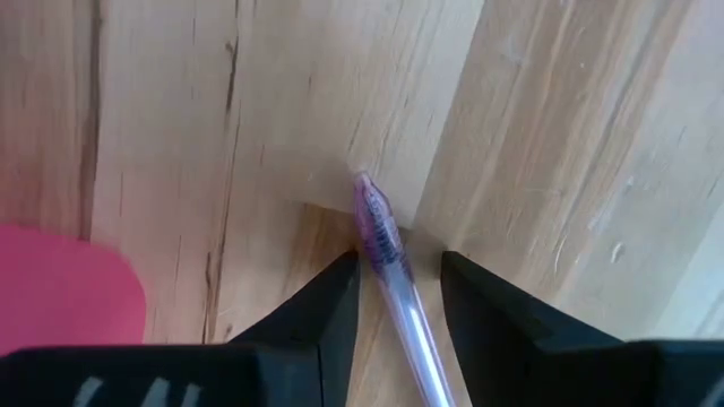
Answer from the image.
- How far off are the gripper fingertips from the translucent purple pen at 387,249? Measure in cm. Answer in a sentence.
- The gap from the gripper tips to the translucent purple pen at 387,249 is around 1.1 cm.
